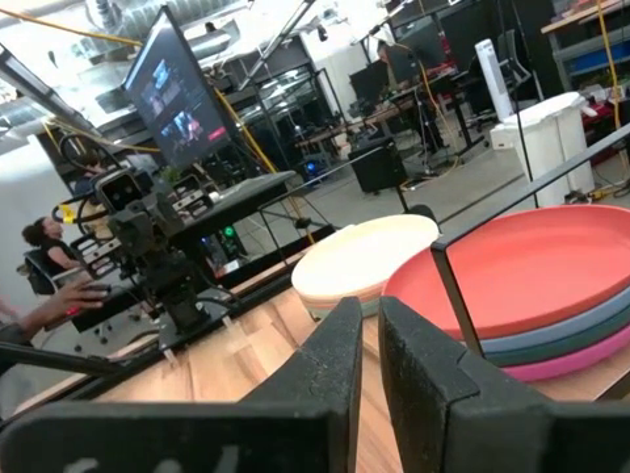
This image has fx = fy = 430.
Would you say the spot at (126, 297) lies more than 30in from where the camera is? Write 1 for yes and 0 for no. 1
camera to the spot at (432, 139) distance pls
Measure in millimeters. Close to 4549mm.
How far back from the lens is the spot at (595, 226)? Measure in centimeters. Estimated at 33.7cm.
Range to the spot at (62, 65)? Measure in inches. That's 188.8in.
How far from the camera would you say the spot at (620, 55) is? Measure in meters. Estimated at 3.424m.
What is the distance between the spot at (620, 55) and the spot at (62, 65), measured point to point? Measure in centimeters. Around 552.5cm.
